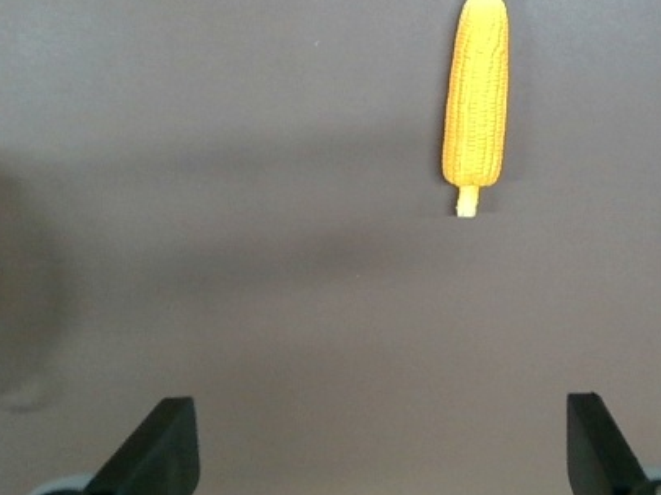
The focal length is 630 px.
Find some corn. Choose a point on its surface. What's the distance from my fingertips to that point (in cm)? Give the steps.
Where the fingertips would meet: pixel (384, 402), depth: about 16.4 cm
Corn: pixel (477, 96), depth: about 51.3 cm
Forward = object depth - fingertip depth = 51.3 - 16.4 = 34.9 cm
Right of the fingertips: about 5.3 cm
Down from the fingertips: about -12.2 cm
Straight-line distance = sqrt(forward^2 + right^2 + down^2) = sqrt(34.9^2 + 5.3^2 + (-12.2)^2) = 37.3 cm
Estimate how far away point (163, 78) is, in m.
0.55
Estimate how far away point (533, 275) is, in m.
0.58
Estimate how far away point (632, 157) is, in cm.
55.4
